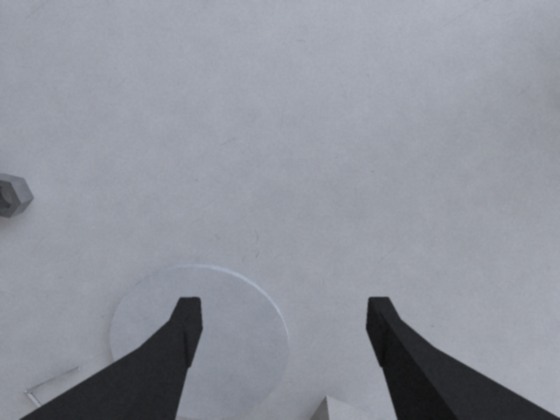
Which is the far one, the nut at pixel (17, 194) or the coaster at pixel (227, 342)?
That would be the coaster.

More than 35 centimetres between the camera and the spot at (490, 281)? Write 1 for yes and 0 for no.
0

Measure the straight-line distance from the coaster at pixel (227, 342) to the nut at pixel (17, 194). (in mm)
I get 134 millimetres.

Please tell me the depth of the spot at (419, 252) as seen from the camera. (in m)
0.200 metres or so.

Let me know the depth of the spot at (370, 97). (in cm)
Its depth is about 17.7 centimetres.

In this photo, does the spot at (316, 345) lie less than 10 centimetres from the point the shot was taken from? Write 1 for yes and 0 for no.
0

